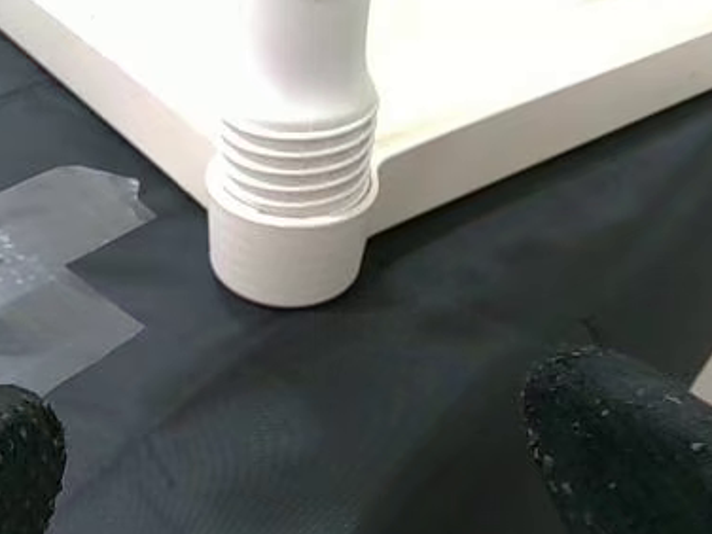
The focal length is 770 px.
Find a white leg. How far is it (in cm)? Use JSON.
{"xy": [290, 177], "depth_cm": 23.0}
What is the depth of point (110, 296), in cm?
24.7
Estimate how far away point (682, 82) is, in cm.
33.3
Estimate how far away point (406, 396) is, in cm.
21.9
